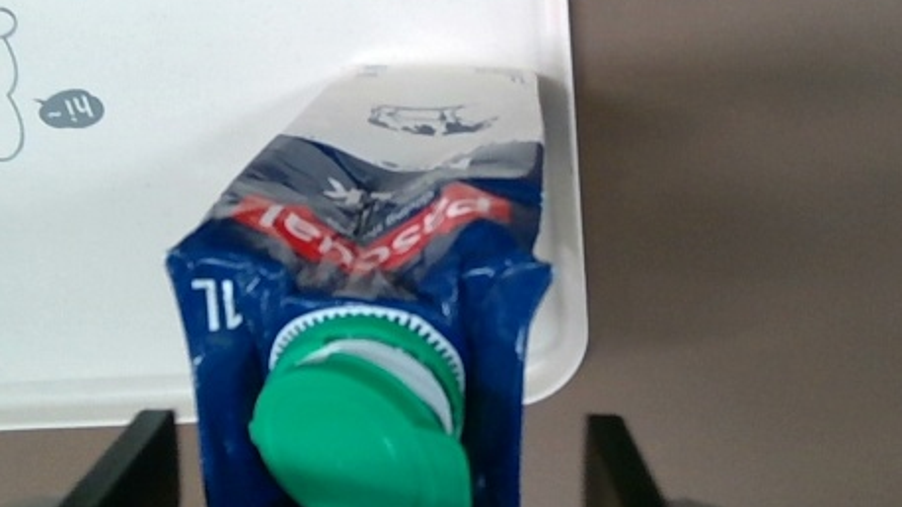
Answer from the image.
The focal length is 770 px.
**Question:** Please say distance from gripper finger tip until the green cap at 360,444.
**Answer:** 46 millimeters.

